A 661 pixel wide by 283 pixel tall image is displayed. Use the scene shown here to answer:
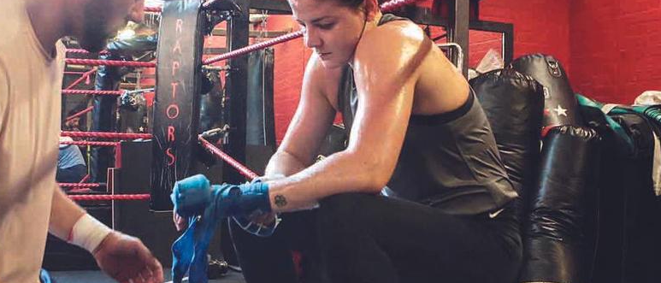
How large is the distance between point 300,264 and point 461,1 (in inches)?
81.9

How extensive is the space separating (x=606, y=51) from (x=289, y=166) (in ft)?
14.9

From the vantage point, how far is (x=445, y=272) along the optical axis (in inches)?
52.0

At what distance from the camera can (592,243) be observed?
2.76m

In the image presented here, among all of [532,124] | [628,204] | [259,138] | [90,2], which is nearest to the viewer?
[90,2]

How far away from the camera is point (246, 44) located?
332 cm

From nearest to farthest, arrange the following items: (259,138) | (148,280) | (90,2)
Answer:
(90,2) < (148,280) < (259,138)

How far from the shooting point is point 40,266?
1148 mm

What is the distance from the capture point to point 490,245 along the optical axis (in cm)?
141

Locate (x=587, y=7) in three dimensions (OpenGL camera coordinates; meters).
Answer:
(2.11, 1.12, -5.82)

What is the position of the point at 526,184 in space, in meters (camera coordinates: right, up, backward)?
(0.73, -0.16, -2.66)

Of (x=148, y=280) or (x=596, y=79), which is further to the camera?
(x=596, y=79)

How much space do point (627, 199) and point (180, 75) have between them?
2094mm

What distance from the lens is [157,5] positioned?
3735 millimetres

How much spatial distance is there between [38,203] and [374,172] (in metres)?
0.60

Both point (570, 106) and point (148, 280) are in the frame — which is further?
point (570, 106)

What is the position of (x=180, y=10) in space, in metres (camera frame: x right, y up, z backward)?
(-0.71, 0.62, -3.13)

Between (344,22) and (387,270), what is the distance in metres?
0.53

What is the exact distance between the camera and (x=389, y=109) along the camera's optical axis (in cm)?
132

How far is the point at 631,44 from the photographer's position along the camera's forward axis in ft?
17.4

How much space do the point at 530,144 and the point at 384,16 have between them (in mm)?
1336

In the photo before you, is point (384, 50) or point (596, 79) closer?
point (384, 50)

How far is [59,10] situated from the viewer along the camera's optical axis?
105 centimetres
